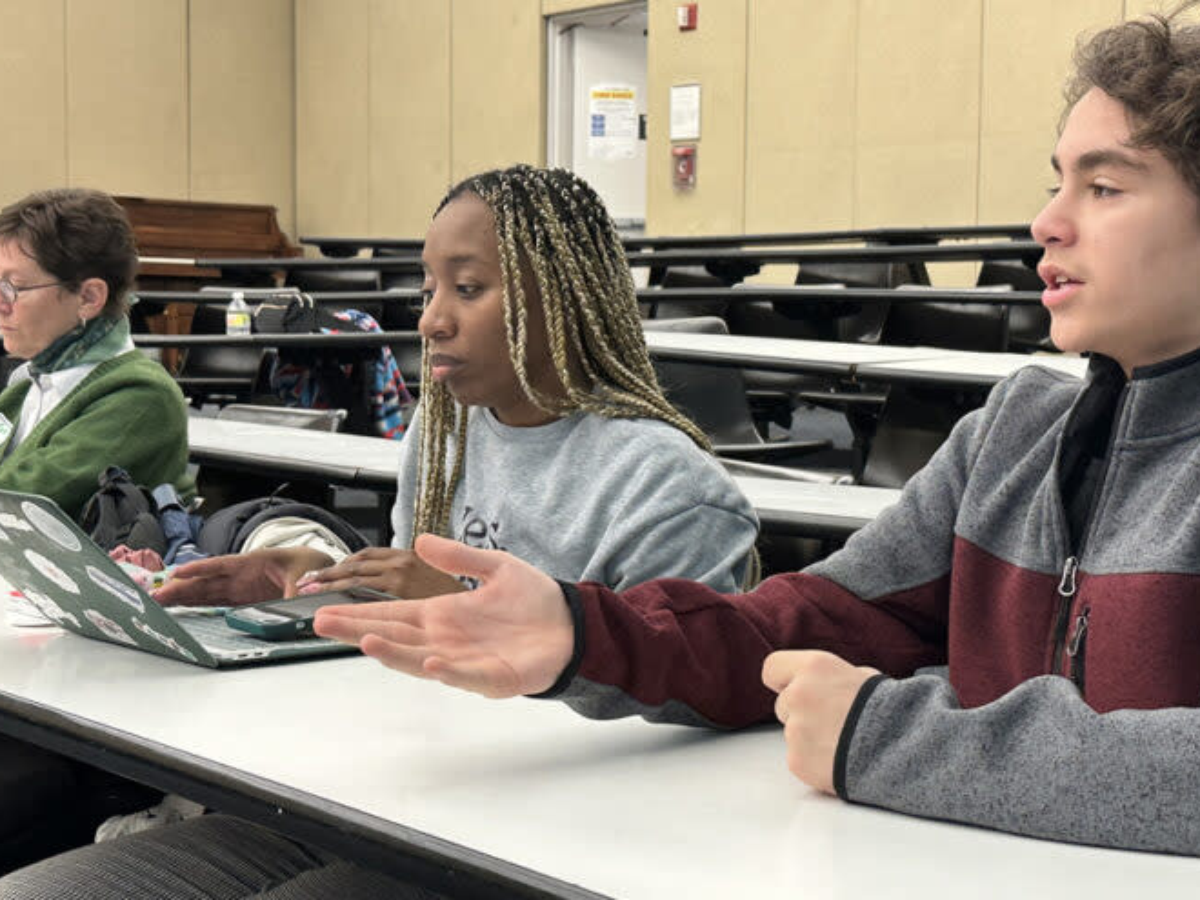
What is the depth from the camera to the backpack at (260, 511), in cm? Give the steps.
Opposite edges: (196, 546), (368, 542)
True span across the line of sight: about 21.4 cm
Span in pixels = sqrt((368 - 196)^2 + (546 - 542)^2) = 172 px
Focal length: about 1570 px
Depth = focal length * true span / span in pixels = 1570 * 21.4 / 172 = 195.3 cm
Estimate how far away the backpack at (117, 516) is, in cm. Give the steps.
Opposite edges: (78, 519), (160, 519)
True span across the line of sight: about 11.4 cm
Span in pixels = 160 - 78 = 82 px
Depth = focal length * true span / span in pixels = 1570 * 11.4 / 82 = 218.3 cm
